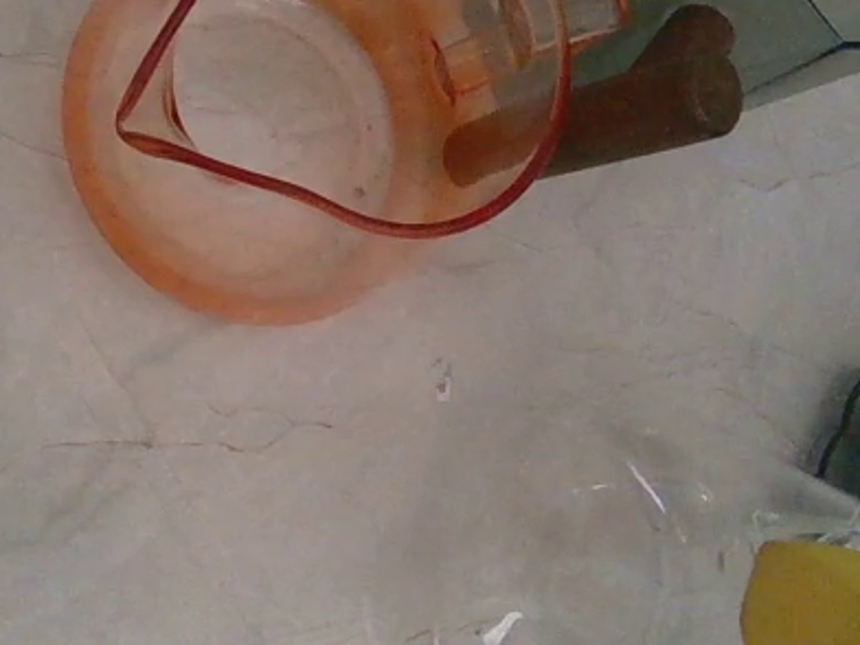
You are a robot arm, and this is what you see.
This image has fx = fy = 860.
To slide the orange jug @ 275,108 away from the centre of the photo, which side of it should you push on, left or right?
right
If this photo were mirrored left to right, would the orange jug @ 275,108 end up on the right half?
yes
